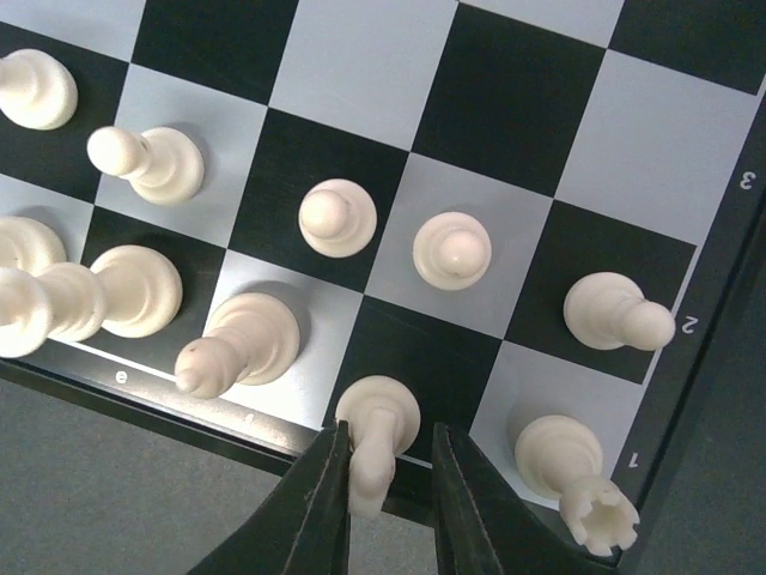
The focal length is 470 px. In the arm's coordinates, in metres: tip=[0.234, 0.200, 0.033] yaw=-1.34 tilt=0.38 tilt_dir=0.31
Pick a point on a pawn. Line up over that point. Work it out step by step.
Pawn: at (160, 162)
Going straight down, the gripper lands at: (391, 452)
Error right in the image: about -0.046 m
Error up in the image: about 0.059 m
Image right, in the arm's axes = (cos(yaw), sin(yaw)) = (cos(-1.34), sin(-1.34)) = (0.229, -0.973)
Image up, in the arm's axes = (-sin(yaw), cos(yaw)) = (0.973, 0.229)
Move = error right * image right + error up * image up = -0.046 * (0.229, -0.973) + 0.059 * (0.973, 0.229) = (0.047, 0.058) m
New position = tip + move = (0.234, 0.200) + (0.047, 0.058) = (0.281, 0.258) m
Distance to move = sqrt(0.047^2 + 0.058^2) = 0.075 m
Lined up before moving (within 0.02 m)? 0.075 >= 0.02, so no
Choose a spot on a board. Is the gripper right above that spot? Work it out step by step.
Board: at (594, 131)
Going straight down, the gripper lands at: (391, 452)
Error right in the image: about 0.042 m
Error up in the image: about 0.064 m
Image right, in the arm's axes = (cos(yaw), sin(yaw)) = (cos(-1.34), sin(-1.34)) = (0.229, -0.973)
Image up, in the arm's axes = (-sin(yaw), cos(yaw)) = (0.973, 0.229)
Move = error right * image right + error up * image up = 0.042 * (0.229, -0.973) + 0.064 * (0.973, 0.229) = (0.072, -0.026) m
New position = tip + move = (0.234, 0.200) + (0.072, -0.026) = (0.306, 0.174) m
Distance to move = sqrt(0.072^2 + (-0.026)^2) = 0.077 m
Lined up (within 0.02 m)? 0.077 >= 0.02, so no
